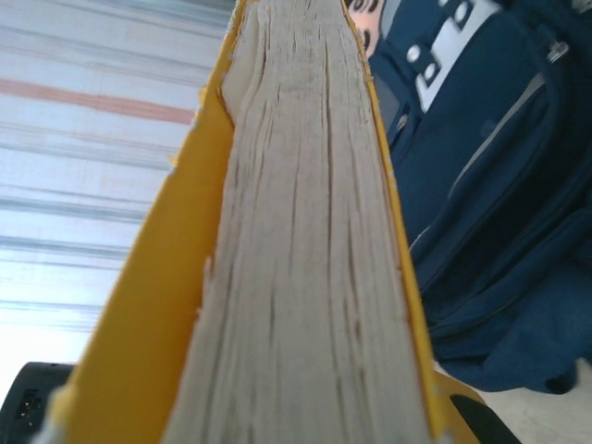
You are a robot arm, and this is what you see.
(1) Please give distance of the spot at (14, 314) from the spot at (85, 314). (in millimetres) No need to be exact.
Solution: 119 mm
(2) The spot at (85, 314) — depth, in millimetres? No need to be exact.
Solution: 667 mm
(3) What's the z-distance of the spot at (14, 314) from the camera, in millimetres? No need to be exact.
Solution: 647 mm
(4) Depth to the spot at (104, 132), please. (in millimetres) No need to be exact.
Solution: 696 mm
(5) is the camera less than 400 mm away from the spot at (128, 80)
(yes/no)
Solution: no
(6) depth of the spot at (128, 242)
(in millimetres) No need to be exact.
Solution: 691 mm
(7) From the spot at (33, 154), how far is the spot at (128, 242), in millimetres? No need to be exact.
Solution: 235 mm
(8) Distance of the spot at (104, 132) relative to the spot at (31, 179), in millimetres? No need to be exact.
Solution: 156 mm
